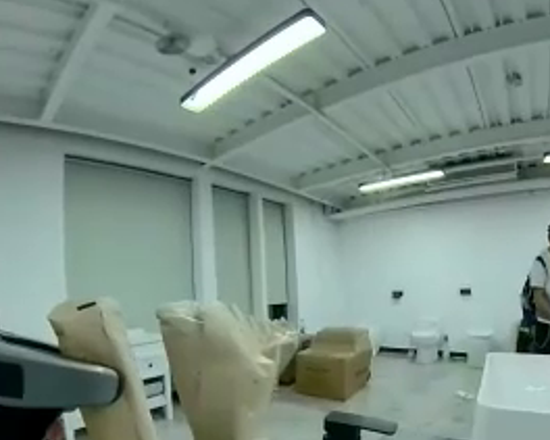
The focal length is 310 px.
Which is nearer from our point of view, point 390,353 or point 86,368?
point 86,368

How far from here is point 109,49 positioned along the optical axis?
2234 mm

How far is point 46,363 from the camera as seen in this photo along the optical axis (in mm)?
128

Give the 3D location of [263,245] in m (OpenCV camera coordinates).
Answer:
(-0.163, 0.362, 4.723)

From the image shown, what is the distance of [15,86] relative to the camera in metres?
2.277

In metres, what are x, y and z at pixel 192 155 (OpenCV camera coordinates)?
(-0.959, -0.802, 3.807)

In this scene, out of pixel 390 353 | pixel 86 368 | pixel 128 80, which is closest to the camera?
pixel 86 368

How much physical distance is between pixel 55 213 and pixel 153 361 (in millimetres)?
1754

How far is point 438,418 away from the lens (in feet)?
7.975

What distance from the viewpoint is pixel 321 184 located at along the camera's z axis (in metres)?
5.046

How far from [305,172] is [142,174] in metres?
2.508

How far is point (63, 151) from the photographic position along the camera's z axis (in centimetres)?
284.6

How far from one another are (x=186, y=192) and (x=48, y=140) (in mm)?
1770

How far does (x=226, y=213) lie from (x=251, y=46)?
8.746ft

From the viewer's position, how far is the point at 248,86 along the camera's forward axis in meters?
3.073

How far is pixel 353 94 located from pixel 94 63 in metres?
2.207

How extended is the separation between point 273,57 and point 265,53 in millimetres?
68

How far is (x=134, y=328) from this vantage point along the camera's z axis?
10.108 ft

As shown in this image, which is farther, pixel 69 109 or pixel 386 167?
pixel 386 167

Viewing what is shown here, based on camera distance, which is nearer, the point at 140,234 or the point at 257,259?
the point at 140,234

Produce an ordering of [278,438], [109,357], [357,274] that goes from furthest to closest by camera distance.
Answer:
[357,274] > [278,438] > [109,357]

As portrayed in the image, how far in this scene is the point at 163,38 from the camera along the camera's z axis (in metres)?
1.882

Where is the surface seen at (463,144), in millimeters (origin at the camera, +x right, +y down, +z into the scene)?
(2383, -1038, 3991)
